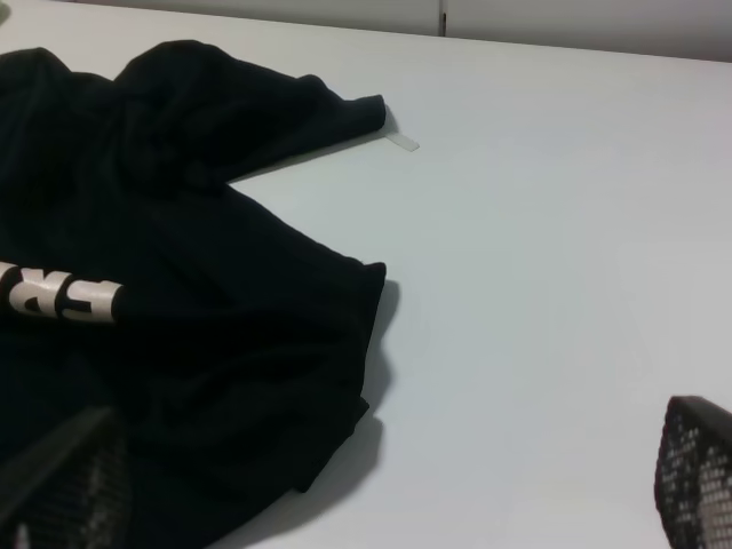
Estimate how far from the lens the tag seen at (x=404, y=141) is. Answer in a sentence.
The camera is separated from the tag seen at (x=404, y=141) by 58.6 cm.
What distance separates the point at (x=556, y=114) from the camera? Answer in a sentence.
From where the picture was taken, the point at (x=556, y=114) is about 60.4 cm away.
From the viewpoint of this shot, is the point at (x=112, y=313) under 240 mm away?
no
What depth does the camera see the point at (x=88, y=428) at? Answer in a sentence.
From where the picture was taken, the point at (x=88, y=428) is about 10.8 cm away.
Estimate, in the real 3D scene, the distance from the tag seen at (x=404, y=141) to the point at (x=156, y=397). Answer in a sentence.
The tag seen at (x=404, y=141) and the point at (x=156, y=397) are 30.0 cm apart.
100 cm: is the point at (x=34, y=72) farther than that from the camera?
no
